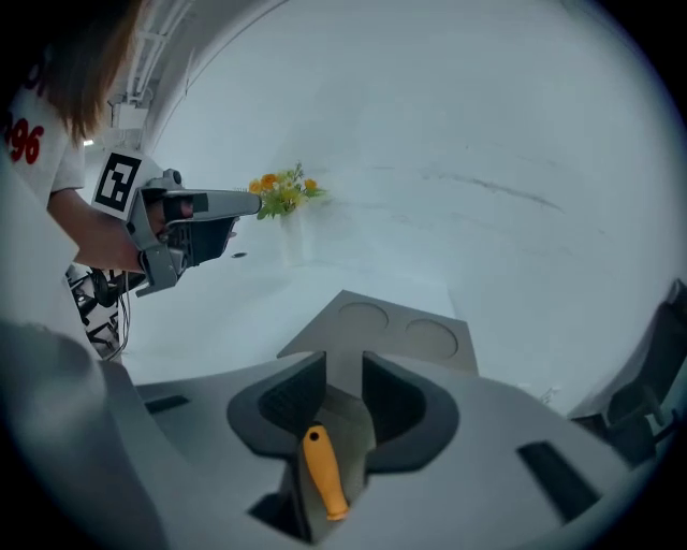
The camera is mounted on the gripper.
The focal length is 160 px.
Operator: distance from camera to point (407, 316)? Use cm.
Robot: 24.4
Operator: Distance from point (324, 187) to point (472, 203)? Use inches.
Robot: 16.5
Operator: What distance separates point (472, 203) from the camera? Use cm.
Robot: 32.3
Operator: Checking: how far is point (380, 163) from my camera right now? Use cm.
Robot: 38.4
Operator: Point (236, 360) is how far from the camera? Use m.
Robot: 0.204
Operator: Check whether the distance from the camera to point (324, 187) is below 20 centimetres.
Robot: no
